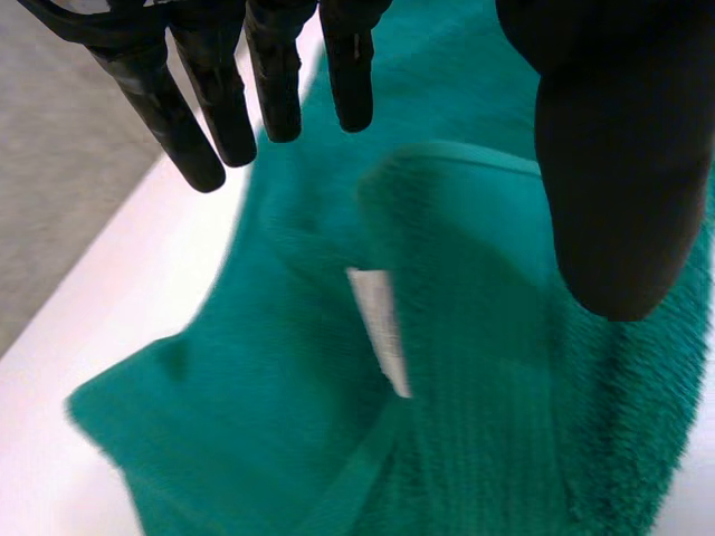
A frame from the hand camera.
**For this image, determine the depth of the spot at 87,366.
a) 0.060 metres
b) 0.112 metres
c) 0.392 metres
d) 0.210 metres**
c

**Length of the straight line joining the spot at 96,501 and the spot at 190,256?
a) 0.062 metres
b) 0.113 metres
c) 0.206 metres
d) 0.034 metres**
c

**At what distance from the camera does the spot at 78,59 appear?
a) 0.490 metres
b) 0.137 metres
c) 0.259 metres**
a

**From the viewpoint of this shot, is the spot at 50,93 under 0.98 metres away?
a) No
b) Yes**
b

